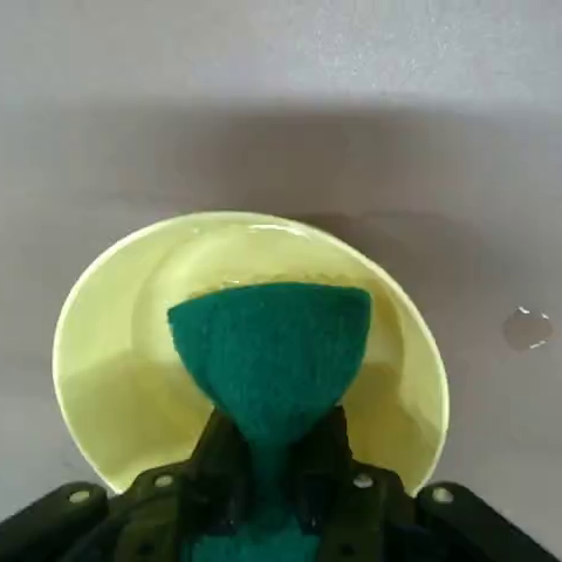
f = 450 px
For a robot that picked up the small drop at (528, 328), which way would it carry it to reach the small yellow dish at (105, 388), left or right in the frame? Left
in the image, relative to the sponge at (268, 353), is the small yellow dish at (105, 388) left or right? Left
Does the small drop at (528, 328) come in wider than 0.03 metres? No
